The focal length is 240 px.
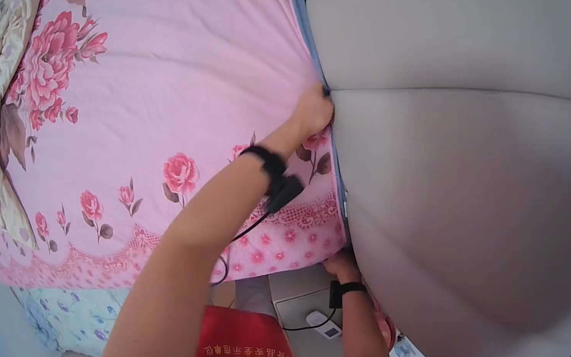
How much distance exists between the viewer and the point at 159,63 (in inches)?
14.59

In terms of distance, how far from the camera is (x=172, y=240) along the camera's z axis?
0.229m

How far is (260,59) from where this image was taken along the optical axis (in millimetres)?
403

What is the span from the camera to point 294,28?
1.305 feet

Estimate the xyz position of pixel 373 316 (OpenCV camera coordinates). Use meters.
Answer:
(0.166, 0.267, 0.377)

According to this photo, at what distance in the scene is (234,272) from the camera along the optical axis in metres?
0.524

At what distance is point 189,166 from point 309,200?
24.9cm

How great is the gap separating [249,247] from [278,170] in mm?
240

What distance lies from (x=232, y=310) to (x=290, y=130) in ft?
1.612

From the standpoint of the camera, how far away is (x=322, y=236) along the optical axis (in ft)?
1.693

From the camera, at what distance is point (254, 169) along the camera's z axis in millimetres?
296

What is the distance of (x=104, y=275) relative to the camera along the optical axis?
1.568ft

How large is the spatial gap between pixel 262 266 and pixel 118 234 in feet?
1.201

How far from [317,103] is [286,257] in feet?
1.104

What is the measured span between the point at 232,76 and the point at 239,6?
0.154 meters

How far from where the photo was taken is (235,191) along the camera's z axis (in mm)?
271

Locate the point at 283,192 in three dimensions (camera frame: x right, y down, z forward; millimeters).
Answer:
(-3, 20, 344)

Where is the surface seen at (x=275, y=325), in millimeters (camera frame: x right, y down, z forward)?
(-31, 411, 571)
